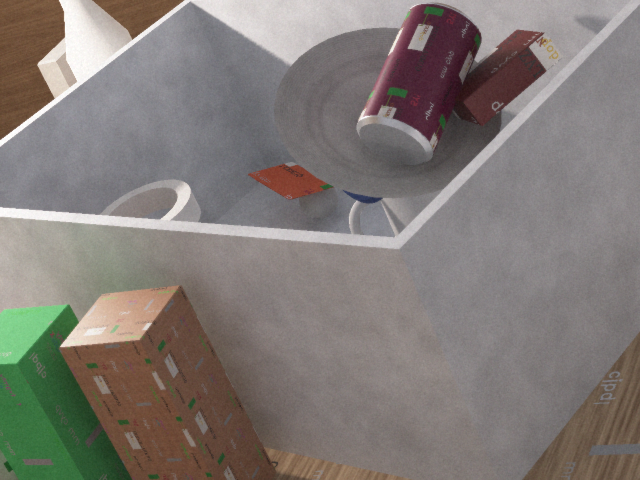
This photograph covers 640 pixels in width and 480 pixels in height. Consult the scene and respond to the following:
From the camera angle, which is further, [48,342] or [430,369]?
[48,342]

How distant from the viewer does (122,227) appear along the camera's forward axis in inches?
48.50

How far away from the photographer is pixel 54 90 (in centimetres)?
369.1

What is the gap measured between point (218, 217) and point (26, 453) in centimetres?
52.5

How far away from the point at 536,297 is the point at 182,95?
2.066 feet

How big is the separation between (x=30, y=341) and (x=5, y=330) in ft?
0.138

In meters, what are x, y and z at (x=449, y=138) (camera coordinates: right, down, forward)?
(0.108, -0.084, 1.312)

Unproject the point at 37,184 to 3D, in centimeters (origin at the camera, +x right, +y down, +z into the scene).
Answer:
(-27.4, -5.4, 153.3)

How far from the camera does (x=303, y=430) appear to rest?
4.088 feet

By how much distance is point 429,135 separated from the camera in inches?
49.07

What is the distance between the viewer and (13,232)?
4.430ft

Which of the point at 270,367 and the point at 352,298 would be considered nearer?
the point at 352,298

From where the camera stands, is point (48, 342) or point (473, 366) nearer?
point (473, 366)

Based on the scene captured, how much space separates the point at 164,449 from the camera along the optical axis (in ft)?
3.910

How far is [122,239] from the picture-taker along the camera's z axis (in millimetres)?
1243

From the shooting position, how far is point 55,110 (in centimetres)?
154.3

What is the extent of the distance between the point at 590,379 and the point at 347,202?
48.3 centimetres
